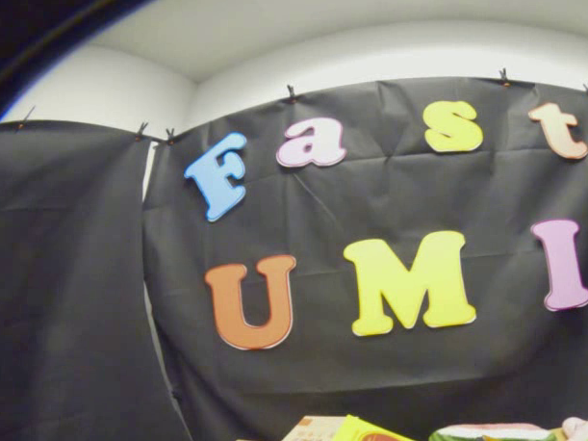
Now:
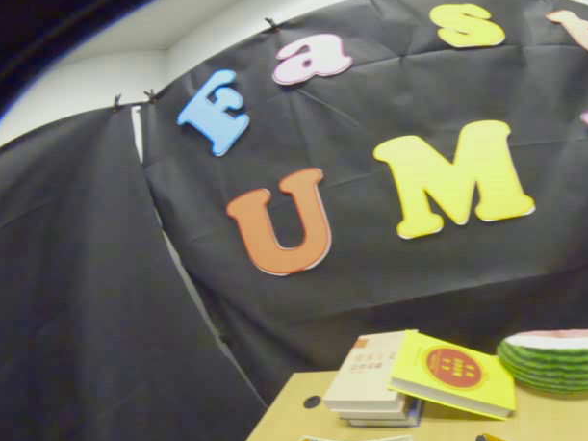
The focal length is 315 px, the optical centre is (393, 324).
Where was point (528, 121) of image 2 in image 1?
[483, 232]
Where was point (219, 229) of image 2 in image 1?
[195, 292]
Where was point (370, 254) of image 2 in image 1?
[324, 345]
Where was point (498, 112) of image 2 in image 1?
[458, 222]
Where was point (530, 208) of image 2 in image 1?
[472, 317]
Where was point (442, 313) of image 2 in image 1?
[380, 406]
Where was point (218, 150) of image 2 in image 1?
[211, 216]
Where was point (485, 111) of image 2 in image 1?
[447, 220]
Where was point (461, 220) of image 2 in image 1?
[409, 324]
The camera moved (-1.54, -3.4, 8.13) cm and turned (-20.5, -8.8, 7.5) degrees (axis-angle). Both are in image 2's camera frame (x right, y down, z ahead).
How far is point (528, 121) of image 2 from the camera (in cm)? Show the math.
Same point in image 1: (483, 232)
Lens distortion: too large to triangulate
Depth by eye ≈ 56.6 cm
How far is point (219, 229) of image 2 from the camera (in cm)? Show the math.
Same point in image 1: (195, 292)
Lens distortion: too large to triangulate
Depth by eye ≈ 90.4 cm
